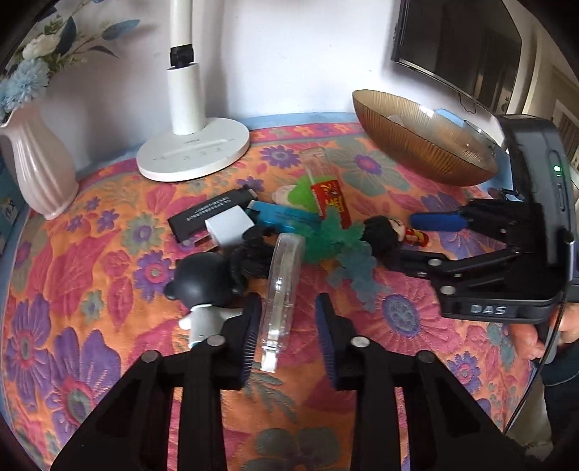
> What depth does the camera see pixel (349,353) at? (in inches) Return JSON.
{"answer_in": 2.8}
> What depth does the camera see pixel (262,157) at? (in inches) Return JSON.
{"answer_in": 10.1}
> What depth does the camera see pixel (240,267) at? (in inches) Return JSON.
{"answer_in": 5.0}
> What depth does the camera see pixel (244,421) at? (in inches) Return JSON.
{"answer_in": 3.7}
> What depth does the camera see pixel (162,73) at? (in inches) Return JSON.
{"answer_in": 9.2}
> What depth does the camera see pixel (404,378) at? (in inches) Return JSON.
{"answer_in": 2.4}
